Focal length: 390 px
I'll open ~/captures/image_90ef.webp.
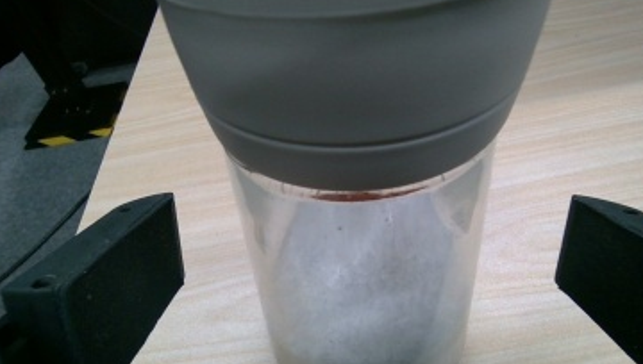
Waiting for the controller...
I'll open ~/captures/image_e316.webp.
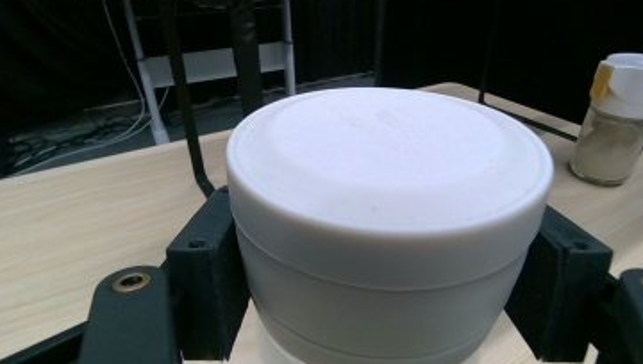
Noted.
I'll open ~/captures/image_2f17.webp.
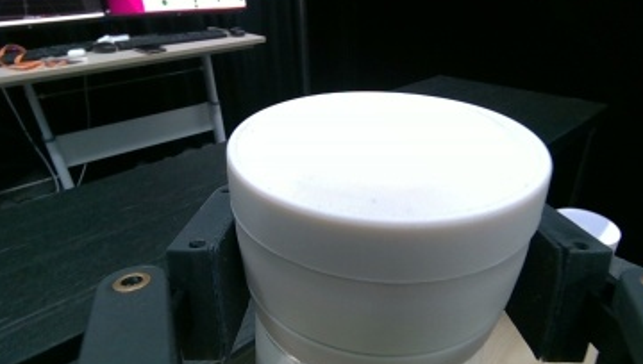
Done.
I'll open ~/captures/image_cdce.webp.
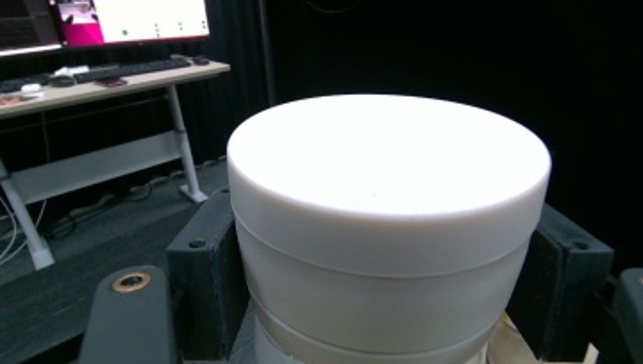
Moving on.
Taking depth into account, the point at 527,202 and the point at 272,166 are 4.3 centimeters apart.
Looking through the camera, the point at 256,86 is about 222.6 centimeters away.
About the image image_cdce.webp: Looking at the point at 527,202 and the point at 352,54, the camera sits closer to the point at 527,202.
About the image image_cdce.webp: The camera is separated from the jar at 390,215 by 5.6 centimeters.
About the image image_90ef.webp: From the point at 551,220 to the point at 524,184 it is 3.1 centimeters.
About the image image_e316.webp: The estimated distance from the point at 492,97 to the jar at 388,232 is 71.9 centimeters.
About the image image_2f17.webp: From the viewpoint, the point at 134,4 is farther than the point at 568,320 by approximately 145.3 centimeters.
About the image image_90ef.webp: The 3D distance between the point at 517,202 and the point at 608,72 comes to 19.4 centimeters.
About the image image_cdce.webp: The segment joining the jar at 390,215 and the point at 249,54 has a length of 222.4 centimeters.
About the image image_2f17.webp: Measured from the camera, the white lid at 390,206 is 5.8 centimeters away.
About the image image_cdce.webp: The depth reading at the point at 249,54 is 212.9 centimeters.
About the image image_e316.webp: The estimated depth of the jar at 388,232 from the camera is 5.5 centimeters.
